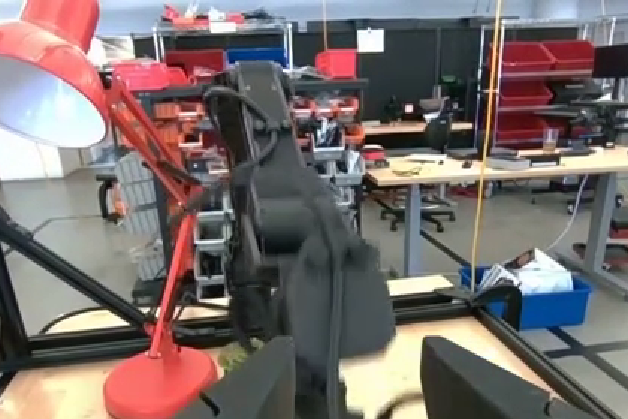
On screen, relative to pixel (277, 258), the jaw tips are lower.
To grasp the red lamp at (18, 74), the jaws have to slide left.
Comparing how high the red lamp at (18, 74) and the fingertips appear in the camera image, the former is higher.
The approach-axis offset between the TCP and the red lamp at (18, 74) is 31.2 cm.
